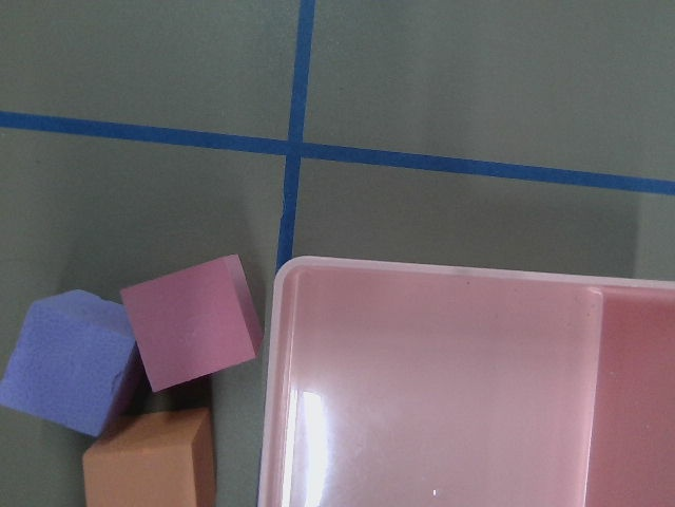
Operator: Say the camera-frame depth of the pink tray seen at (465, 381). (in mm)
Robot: 338 mm
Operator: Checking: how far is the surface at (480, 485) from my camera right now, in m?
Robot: 0.341 m
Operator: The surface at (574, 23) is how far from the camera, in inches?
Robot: 13.3 in
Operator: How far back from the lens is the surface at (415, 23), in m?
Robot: 0.329 m
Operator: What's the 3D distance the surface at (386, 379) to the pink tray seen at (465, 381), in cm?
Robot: 5.6 cm
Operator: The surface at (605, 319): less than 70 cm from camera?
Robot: yes
